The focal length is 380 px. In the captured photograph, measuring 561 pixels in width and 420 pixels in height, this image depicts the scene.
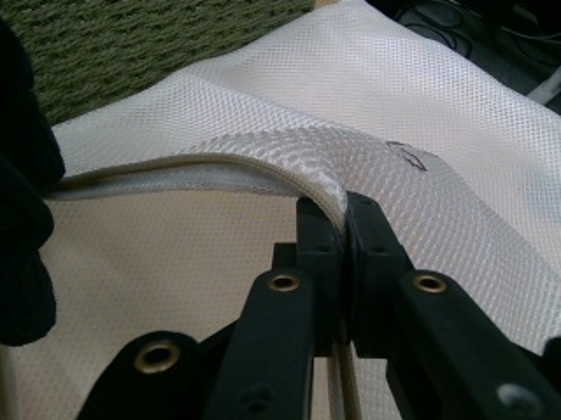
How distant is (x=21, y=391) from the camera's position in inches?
7.65

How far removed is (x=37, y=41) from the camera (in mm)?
224

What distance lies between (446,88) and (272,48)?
156 millimetres

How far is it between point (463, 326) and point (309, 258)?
0.033 m

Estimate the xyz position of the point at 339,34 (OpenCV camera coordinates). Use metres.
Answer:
(0.055, -0.165, 0.353)

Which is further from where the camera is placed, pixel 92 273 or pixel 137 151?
pixel 137 151

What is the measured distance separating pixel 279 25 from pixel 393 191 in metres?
0.247

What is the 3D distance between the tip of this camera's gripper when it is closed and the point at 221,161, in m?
0.041

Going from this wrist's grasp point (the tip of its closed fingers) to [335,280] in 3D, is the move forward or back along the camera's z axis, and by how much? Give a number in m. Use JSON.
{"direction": "back", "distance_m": 0.030}

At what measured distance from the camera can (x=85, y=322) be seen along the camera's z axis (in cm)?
21.2

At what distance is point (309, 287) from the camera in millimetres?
72

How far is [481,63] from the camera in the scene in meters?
1.448

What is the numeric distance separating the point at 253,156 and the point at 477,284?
14.1cm

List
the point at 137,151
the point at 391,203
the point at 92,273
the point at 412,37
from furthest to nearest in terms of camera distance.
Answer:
the point at 412,37, the point at 137,151, the point at 92,273, the point at 391,203

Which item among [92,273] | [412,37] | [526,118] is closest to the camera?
[92,273]

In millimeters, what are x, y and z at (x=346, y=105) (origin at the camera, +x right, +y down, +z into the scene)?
(55, -86, 311)

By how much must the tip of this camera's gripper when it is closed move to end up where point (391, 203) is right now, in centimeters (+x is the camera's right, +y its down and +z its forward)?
(3.7, -0.9, 6.3)

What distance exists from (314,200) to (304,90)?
230 mm

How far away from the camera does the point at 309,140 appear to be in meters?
0.148

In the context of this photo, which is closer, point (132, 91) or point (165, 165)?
point (165, 165)

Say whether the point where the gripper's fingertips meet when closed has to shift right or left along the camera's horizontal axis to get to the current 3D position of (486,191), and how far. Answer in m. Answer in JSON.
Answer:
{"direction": "right", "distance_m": 0.139}

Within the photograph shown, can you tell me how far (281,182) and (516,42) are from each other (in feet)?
6.106

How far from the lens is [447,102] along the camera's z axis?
317 mm

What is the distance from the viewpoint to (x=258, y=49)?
0.335 metres

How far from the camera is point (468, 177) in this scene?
282mm

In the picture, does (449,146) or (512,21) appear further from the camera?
(512,21)

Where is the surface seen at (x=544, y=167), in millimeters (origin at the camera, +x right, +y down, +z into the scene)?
(205, -33, 284)
